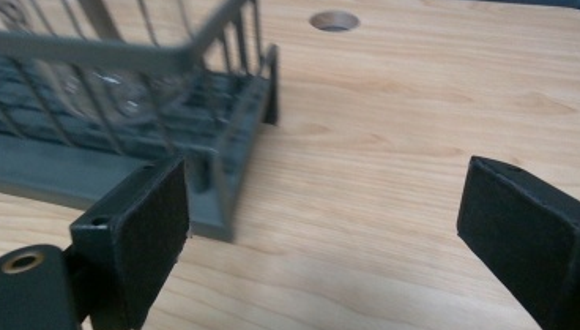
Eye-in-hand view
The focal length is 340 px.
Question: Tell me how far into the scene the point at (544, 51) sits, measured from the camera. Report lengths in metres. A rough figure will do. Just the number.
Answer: 0.29

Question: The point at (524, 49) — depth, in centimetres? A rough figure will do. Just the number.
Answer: 30

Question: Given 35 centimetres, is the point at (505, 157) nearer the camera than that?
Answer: yes

